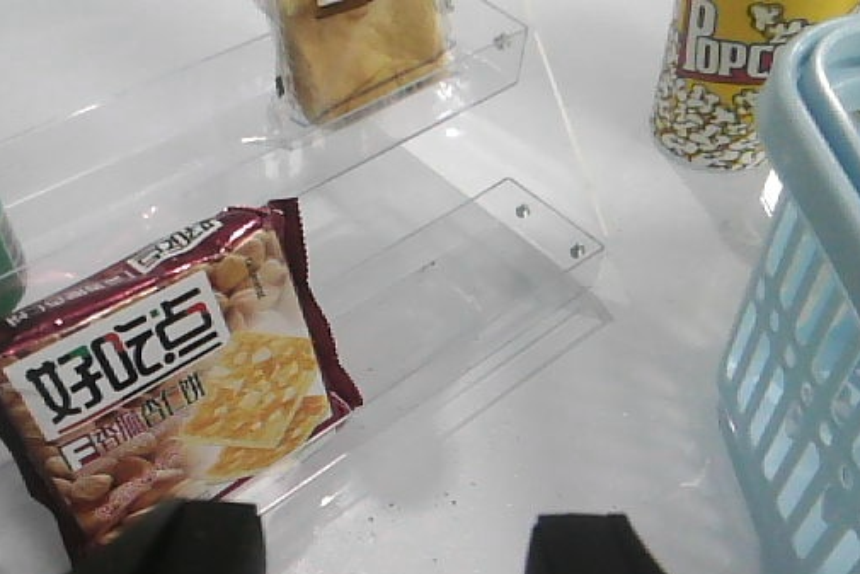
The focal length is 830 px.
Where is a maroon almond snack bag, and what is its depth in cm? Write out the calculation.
Position in the image: (157, 382)
Opposite edges: (14, 455), (315, 306)
Apparent size = √((315 − 14)² + (455 − 306)²) = 336 px
Physical size ≈ 13.5 cm
Depth = focal length × physical size ÷ apparent size = 830 × 13.5 ÷ 336 = 33.3 cm
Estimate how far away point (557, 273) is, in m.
0.50
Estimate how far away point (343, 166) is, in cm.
40.1
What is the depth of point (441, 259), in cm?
50.6
